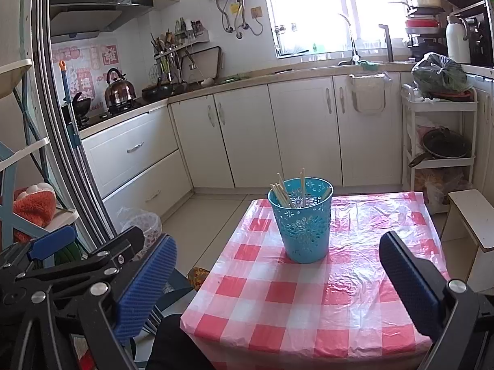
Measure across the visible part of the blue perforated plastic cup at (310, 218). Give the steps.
Physical span ≈ 11.0 cm
Edges: (279, 229), (331, 212)
Apparent span = sqrt((331 - 279)^2 + (229 - 212)^2) = 55 px
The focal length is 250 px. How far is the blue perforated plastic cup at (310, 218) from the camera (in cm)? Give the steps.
Depth = focal length * physical span / apparent span = 250 * 11.0 / 55 = 50.0 cm
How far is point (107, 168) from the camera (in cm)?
111.5
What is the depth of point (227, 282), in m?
0.491
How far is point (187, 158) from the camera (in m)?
1.744
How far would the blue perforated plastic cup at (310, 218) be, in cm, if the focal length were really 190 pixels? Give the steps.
Depth = focal length * physical span / apparent span = 190 * 11.0 / 55 = 38.0 cm
